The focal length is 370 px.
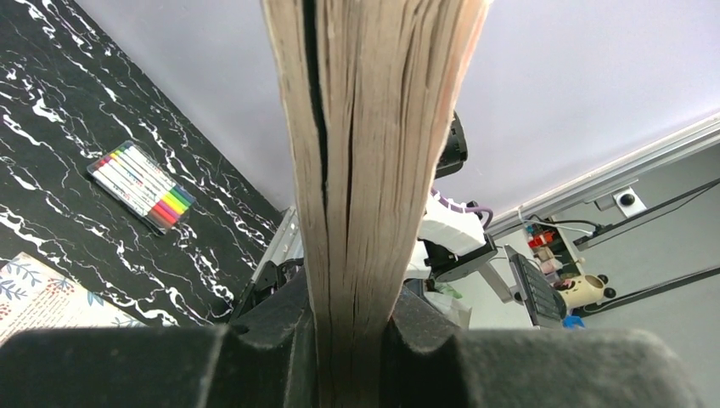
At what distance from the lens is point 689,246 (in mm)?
2593

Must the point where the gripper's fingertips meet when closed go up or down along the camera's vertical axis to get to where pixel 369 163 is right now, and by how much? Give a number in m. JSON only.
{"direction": "up", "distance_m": 0.026}

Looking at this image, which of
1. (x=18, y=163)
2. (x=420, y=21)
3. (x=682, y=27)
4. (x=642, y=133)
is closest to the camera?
(x=420, y=21)

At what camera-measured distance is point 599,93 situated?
670mm

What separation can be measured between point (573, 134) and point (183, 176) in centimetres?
76.2

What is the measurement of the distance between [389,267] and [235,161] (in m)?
0.808

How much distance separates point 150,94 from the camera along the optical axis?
71.8 centimetres

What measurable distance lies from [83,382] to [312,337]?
1.76 inches

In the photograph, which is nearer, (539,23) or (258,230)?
(539,23)

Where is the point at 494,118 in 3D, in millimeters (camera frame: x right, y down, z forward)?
(279, -176, 722)

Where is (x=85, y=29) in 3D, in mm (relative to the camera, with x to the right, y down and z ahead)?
(-492, -327, 664)

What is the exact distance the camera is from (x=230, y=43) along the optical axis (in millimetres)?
708

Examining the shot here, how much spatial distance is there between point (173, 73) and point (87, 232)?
1.315ft

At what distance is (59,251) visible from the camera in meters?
0.465

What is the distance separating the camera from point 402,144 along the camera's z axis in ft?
0.209

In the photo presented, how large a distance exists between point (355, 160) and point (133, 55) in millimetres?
848

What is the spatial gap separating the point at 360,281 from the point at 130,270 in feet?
1.830

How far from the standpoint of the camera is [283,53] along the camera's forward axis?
58 mm

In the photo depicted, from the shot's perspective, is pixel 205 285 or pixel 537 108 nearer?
pixel 205 285

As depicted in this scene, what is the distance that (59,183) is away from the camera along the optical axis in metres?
0.504

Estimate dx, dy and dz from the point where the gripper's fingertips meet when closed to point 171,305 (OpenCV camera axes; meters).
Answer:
(-0.273, 0.130, 0.403)

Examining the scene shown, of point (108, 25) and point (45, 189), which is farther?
point (108, 25)

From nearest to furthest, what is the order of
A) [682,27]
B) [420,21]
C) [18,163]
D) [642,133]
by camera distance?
[420,21] → [18,163] → [682,27] → [642,133]

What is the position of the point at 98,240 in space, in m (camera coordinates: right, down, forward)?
(-0.359, 0.046, 0.511)

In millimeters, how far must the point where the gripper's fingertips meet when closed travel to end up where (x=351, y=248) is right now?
75

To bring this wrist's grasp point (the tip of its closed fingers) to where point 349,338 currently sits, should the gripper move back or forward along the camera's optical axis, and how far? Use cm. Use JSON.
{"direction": "back", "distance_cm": 6.3}

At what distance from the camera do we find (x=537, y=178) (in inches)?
30.97
